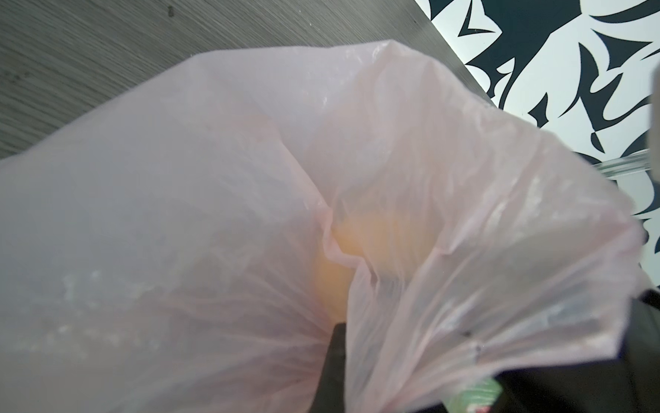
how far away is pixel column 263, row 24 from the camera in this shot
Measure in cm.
Somewhere near 22.9 cm.
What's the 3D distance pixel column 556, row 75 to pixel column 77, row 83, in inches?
29.5 in
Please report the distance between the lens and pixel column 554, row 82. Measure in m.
Somewhere near 0.508 m.
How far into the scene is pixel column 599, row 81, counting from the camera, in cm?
It's 48.3 cm away.
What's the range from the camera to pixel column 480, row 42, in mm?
Approximately 477 mm.
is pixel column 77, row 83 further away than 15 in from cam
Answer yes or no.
No
